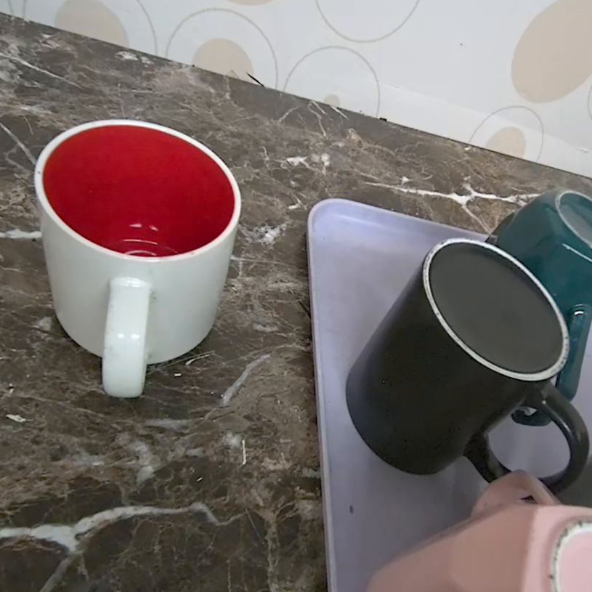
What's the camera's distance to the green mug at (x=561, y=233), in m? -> Around 0.263 m
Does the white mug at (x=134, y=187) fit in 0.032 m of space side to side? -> No
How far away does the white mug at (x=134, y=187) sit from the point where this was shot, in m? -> Around 0.256 m
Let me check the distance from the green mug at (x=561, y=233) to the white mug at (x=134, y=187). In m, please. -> Around 0.228 m
